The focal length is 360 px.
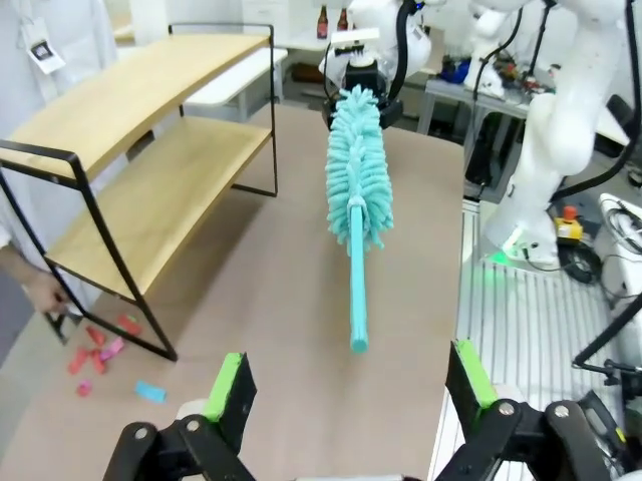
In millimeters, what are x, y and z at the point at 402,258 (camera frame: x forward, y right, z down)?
(668, 145, 21)

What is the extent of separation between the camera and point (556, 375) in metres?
0.65

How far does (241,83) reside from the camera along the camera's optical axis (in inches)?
46.05

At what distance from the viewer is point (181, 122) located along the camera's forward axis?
2.144 feet

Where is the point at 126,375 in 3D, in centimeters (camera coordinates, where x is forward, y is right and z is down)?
(47.3, -30.0, 19.6)

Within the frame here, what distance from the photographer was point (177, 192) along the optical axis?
1.674 feet

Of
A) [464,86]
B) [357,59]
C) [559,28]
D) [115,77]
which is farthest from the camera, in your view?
[559,28]

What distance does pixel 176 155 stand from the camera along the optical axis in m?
0.58

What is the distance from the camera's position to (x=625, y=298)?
0.70 meters

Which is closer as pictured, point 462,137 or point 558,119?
point 558,119

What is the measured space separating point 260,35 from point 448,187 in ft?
1.79

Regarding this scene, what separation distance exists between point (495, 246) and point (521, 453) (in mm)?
889

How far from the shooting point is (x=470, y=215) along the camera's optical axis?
0.97m

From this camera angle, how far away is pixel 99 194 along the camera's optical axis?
50.3 cm

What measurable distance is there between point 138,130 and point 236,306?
34.1 centimetres

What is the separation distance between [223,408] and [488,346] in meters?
0.72

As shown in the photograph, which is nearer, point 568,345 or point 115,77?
point 115,77

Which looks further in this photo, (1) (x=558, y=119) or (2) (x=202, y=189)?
(1) (x=558, y=119)

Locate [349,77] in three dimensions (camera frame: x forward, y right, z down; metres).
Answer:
(0.528, 0.039, -0.264)

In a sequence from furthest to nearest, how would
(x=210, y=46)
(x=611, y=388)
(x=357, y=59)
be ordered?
(x=611, y=388) > (x=357, y=59) > (x=210, y=46)

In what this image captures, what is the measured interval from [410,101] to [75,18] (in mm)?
2932

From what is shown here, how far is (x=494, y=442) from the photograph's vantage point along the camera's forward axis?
0.255 ft

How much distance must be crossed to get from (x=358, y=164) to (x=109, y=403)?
1.575 ft
